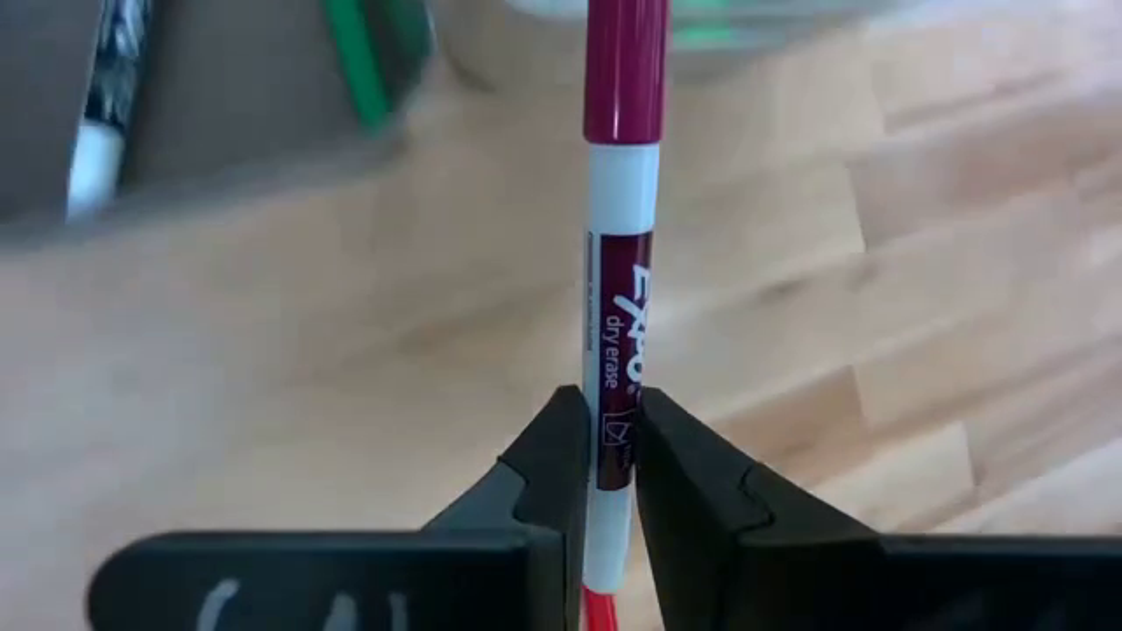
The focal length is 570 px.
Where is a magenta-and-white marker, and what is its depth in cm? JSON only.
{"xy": [628, 198], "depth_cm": 8.1}
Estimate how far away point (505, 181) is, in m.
0.196
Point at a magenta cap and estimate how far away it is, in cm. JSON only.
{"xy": [624, 62], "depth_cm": 7.5}
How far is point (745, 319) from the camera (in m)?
0.223
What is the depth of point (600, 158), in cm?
8.0
